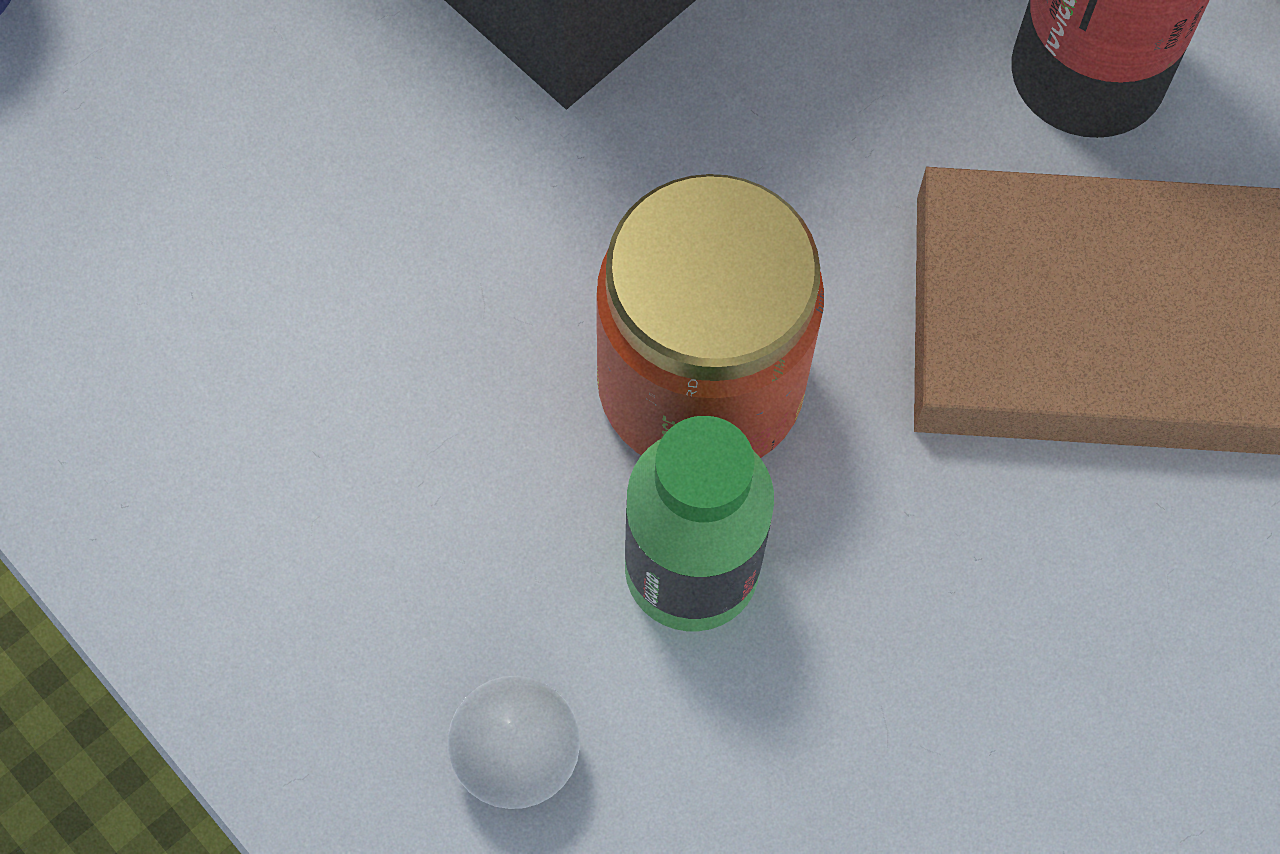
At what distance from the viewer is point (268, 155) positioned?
80.5 cm

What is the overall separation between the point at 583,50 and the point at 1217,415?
261 mm

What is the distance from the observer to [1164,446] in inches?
30.10

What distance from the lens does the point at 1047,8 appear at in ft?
2.51

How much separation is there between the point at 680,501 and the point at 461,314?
6.54 inches

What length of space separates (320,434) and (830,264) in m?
0.20

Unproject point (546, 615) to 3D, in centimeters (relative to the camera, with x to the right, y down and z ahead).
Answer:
(-3.2, 6.5, 73.9)

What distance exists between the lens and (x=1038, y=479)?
29.96 inches

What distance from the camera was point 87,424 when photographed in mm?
763

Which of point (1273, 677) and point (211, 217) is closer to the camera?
point (1273, 677)

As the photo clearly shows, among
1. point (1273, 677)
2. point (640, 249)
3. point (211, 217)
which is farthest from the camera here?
point (211, 217)

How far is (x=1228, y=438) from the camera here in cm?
75.4

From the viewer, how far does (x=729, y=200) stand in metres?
0.69

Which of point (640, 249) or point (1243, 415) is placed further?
point (1243, 415)

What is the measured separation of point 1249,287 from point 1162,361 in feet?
0.14

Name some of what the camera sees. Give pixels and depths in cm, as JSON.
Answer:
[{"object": "bottle", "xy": [697, 524], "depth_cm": 66.2}]

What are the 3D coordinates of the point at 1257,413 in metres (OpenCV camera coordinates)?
(0.213, -0.005, 0.744)

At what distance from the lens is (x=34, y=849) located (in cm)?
159.1
